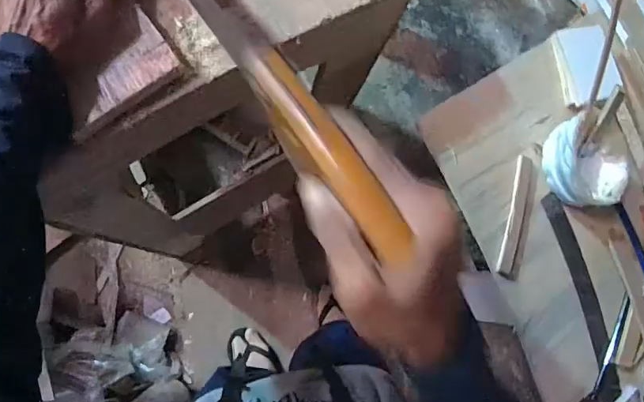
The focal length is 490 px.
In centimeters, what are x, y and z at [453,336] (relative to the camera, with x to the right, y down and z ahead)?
(7.7, 7.5, 26.2)

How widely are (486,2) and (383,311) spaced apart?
5.069 feet

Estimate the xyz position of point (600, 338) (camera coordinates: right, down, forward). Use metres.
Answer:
(0.318, 0.146, 0.459)

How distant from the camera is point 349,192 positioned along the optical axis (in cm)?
24.4

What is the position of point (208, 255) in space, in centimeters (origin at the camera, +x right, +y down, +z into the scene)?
(-30.7, 14.8, 129.3)

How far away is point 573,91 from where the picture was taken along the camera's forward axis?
1.526ft

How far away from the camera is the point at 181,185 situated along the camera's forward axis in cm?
129.2

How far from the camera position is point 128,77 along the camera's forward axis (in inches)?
12.22

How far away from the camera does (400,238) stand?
9.29 inches

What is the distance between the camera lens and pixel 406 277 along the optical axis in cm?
23.4

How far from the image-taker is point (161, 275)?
126.3 centimetres

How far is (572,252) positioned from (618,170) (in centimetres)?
9.7

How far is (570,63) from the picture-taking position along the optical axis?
0.458 m

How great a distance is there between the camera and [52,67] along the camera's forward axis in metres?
0.273

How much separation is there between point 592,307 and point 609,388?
0.334 ft
